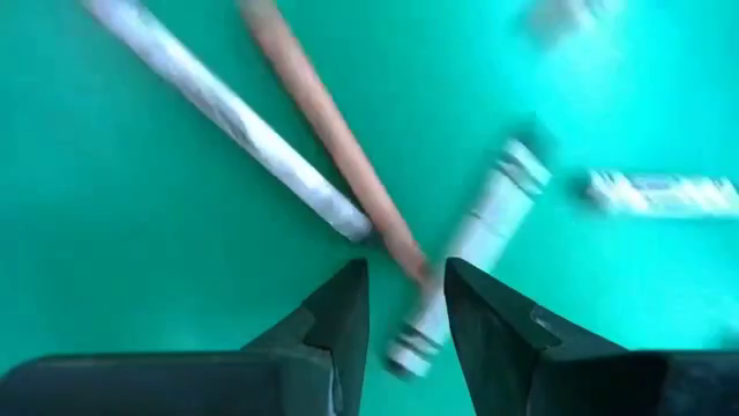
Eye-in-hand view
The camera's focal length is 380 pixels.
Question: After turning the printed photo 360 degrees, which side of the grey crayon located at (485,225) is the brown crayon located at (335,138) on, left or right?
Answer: left

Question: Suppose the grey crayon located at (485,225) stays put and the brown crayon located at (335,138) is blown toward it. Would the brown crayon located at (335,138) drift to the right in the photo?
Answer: yes

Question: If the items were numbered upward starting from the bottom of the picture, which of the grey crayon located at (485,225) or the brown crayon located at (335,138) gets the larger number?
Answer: the brown crayon

